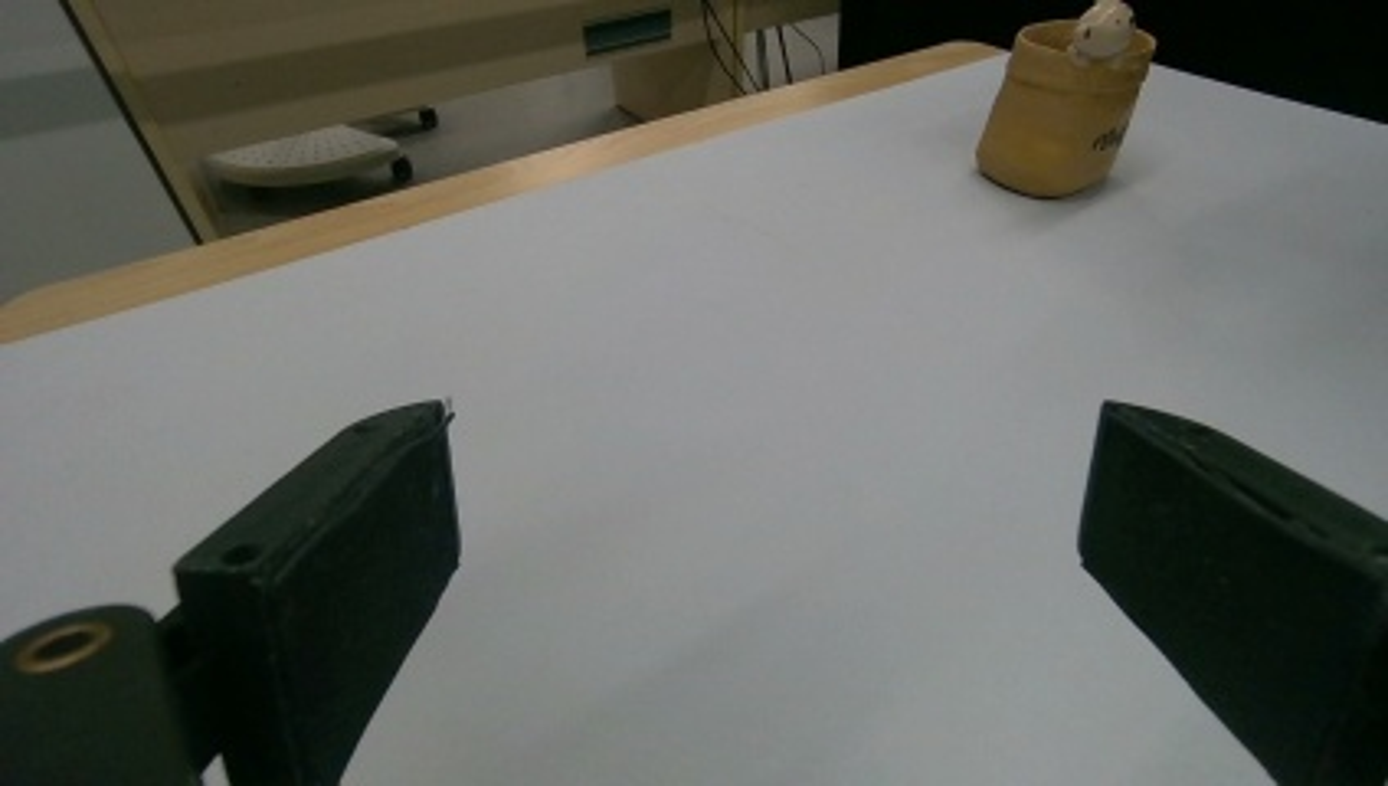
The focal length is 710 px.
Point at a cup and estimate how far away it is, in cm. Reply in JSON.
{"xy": [1062, 112], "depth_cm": 37.8}
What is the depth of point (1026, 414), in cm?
27.7
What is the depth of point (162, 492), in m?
0.253
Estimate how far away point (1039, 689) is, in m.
0.194
